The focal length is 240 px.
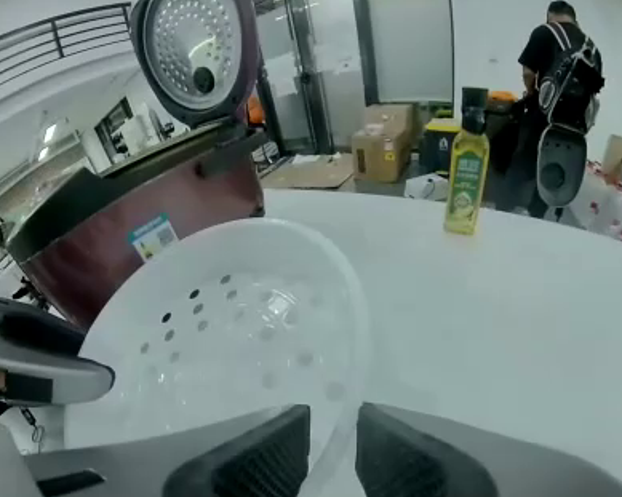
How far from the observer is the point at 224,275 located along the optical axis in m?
0.198

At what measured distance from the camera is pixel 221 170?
271 millimetres

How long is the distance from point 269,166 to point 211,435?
3.721 metres

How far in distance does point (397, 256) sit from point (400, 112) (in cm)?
256.3

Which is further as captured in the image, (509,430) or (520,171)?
(520,171)

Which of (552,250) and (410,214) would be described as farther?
(410,214)

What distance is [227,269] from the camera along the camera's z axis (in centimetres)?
19.7

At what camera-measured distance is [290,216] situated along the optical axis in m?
0.489

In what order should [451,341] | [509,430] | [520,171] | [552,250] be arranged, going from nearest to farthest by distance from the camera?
[509,430] → [451,341] → [552,250] → [520,171]

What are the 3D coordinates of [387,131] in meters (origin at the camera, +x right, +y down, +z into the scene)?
(0.704, -1.127, 2.155)

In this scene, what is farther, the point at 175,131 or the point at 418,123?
the point at 175,131

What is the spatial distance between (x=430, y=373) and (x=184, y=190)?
0.301 metres

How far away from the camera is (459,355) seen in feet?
0.610

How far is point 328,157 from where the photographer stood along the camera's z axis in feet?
11.022

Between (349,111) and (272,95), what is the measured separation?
1.163m

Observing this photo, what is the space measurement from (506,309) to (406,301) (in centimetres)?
11.5

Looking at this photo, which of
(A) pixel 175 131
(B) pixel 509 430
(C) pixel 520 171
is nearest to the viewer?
(B) pixel 509 430

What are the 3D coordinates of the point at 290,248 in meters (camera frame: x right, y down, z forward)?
(-0.015, 0.000, 0.172)

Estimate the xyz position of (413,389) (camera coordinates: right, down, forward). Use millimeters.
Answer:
(87, 119, 173)

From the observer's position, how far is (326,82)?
2841 mm

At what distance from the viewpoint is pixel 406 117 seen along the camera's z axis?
230.2cm

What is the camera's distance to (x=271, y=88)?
10.541 ft

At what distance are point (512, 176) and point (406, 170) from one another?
1307 mm
